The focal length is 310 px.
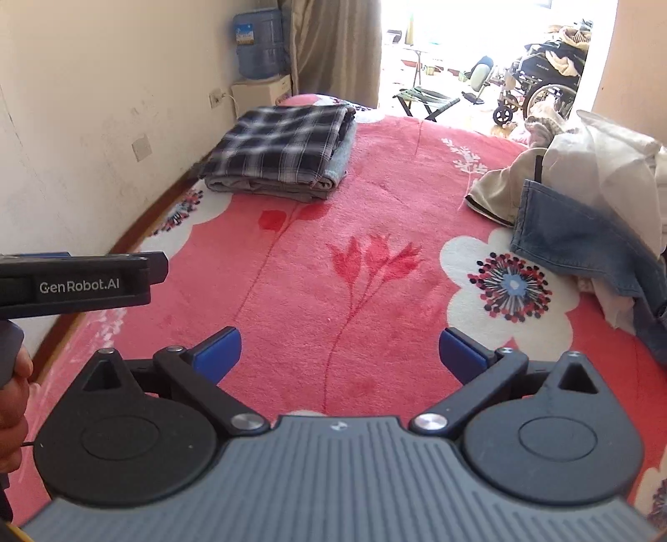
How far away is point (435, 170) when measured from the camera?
58.1 cm

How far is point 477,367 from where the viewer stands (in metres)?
0.10

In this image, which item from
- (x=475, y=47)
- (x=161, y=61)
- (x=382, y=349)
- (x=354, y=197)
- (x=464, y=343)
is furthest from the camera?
(x=475, y=47)

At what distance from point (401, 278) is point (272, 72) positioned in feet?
5.13

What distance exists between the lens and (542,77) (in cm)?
128.5

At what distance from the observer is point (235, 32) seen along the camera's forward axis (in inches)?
49.84

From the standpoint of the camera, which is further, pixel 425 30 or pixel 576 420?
pixel 425 30

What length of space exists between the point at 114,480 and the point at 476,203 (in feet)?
1.94

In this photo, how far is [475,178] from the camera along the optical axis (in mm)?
572

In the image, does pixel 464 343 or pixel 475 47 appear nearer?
pixel 464 343

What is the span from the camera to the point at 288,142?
0.50 metres

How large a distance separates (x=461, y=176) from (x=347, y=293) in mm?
374

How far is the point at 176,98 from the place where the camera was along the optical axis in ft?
3.79

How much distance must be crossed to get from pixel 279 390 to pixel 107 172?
4.049 ft

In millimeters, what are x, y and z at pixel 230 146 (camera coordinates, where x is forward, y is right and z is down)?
(520, -208, -255)

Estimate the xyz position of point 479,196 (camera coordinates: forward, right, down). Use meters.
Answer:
(0.523, 0.259, -0.159)

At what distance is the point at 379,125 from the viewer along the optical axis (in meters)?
0.68

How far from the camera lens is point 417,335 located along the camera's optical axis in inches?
14.23

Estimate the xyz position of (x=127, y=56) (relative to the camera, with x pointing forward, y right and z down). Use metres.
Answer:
(0.779, -0.868, -0.916)

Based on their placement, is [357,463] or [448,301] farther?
[448,301]

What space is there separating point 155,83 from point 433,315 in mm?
1466

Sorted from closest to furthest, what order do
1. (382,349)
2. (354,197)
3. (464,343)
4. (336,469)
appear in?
(336,469), (464,343), (382,349), (354,197)

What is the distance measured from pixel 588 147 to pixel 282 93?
1619 mm
